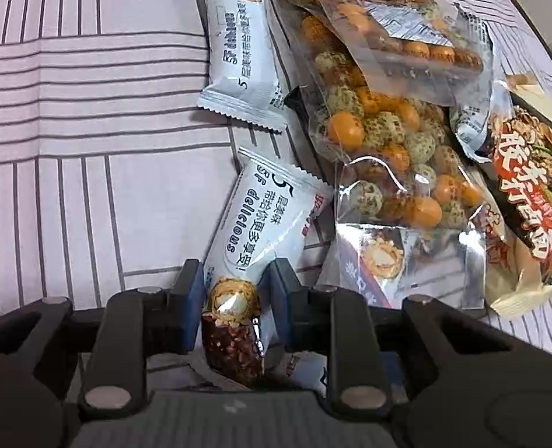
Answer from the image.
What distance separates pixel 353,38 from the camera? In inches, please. Maybe 7.2 in.
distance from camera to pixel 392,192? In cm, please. It's about 17.9 cm away.
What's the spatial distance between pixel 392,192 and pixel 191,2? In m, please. 0.162 m
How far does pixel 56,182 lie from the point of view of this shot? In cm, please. 16.9 cm, roughly.
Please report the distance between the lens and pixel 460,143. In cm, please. 20.4 cm, roughly.
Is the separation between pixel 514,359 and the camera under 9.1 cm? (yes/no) yes
